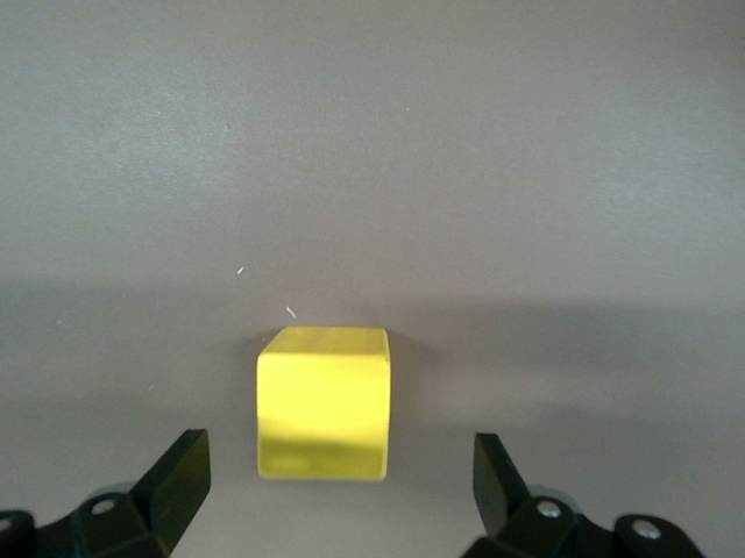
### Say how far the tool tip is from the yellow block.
18 millimeters

